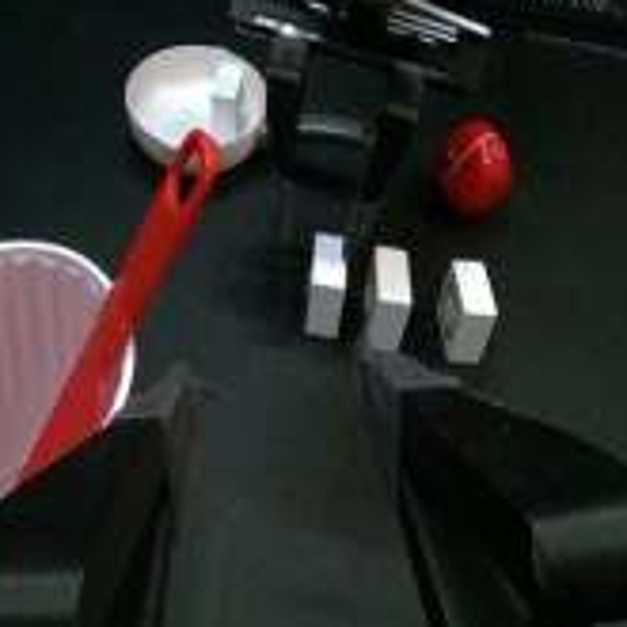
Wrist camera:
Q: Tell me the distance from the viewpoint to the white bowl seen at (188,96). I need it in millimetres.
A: 516 mm.
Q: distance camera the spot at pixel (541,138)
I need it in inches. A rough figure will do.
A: 22 in.
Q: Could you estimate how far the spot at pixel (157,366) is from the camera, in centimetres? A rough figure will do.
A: 37 cm.
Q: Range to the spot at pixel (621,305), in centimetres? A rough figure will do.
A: 45 cm.
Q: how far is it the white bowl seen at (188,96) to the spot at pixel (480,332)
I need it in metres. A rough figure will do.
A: 0.29 m.
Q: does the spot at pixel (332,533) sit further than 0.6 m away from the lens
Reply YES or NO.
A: NO.
